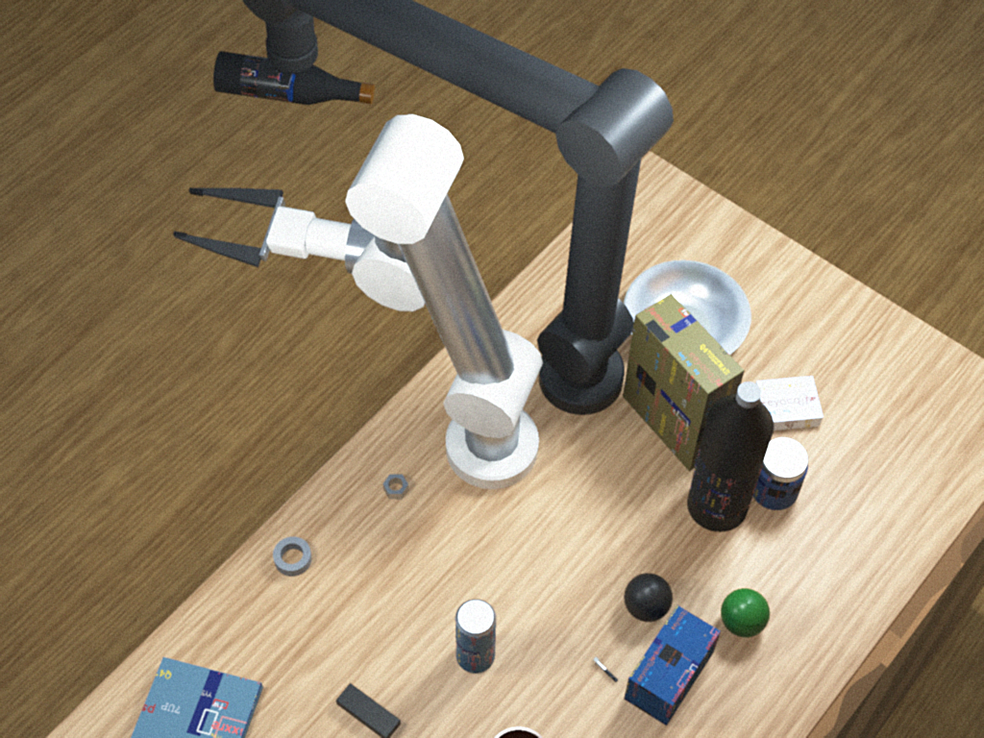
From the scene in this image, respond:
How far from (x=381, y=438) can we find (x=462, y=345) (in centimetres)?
34.2

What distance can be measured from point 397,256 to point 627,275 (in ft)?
2.031

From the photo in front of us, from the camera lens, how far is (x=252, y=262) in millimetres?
2059

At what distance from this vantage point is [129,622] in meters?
2.902

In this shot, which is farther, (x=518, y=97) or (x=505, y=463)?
(x=505, y=463)

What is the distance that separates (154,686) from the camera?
6.897 ft

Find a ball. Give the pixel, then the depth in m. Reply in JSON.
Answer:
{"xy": [648, 597], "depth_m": 2.128}

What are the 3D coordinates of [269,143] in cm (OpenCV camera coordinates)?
(-49.4, -50.1, 351.4)

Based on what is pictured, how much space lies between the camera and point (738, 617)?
212.0 centimetres

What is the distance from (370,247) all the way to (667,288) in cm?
62.7

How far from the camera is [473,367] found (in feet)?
6.807

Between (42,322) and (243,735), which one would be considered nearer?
(243,735)

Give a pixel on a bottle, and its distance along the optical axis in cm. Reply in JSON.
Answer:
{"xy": [267, 82], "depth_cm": 230.3}

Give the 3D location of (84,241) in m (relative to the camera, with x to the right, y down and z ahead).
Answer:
(-0.868, -0.271, 3.364)

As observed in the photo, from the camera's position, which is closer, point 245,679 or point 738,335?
point 245,679

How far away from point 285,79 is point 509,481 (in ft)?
2.157

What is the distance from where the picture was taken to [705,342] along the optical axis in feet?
7.098

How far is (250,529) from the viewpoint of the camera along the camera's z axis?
3.005m

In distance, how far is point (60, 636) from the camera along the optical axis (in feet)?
9.466
